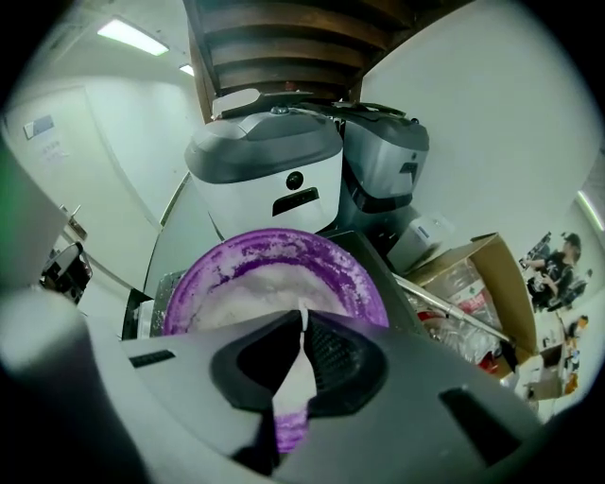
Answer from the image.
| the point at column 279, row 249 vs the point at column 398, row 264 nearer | point at column 279, row 249 |
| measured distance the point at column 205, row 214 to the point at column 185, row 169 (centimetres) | 197.6 |
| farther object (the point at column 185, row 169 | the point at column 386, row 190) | point at column 185, row 169 |
